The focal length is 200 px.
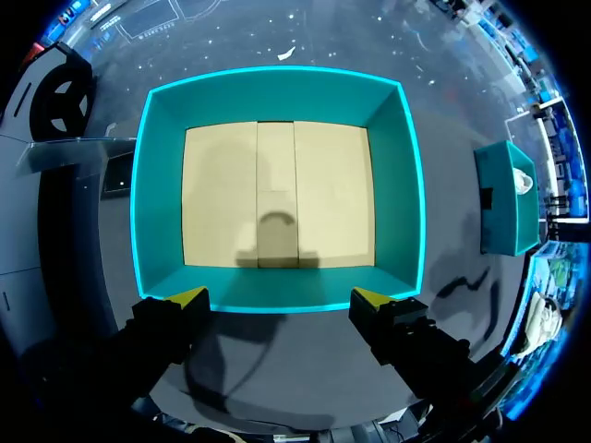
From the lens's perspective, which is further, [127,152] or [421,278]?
[127,152]

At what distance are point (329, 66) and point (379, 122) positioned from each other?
7.58 inches

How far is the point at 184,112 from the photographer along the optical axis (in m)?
0.26

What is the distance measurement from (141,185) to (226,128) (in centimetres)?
18.9

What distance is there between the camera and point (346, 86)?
221 millimetres

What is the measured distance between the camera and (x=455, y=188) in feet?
1.14

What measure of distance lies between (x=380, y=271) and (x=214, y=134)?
384mm

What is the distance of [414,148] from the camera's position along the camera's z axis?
0.20 m

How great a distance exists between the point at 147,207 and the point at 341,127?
353 mm

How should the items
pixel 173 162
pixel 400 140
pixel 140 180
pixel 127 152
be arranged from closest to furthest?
pixel 140 180 → pixel 400 140 → pixel 173 162 → pixel 127 152

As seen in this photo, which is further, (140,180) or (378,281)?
(378,281)

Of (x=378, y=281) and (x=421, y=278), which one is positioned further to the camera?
(x=378, y=281)

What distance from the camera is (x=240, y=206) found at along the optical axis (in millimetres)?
328

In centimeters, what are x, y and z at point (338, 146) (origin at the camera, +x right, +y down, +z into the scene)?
(9.1, -13.6, 33.2)

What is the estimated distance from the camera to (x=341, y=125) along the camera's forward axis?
13.03 inches

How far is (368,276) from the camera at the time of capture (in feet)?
0.91

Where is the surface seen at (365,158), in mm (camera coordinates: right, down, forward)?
(143, -117, 334)

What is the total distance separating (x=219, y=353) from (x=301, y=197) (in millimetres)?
368

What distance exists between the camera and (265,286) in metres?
0.25

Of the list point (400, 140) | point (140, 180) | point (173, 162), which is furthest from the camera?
point (173, 162)

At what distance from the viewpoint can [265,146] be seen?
0.33 m

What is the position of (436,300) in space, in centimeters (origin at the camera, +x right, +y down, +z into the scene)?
(36.5, 19.7, 35.2)

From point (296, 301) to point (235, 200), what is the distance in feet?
0.65
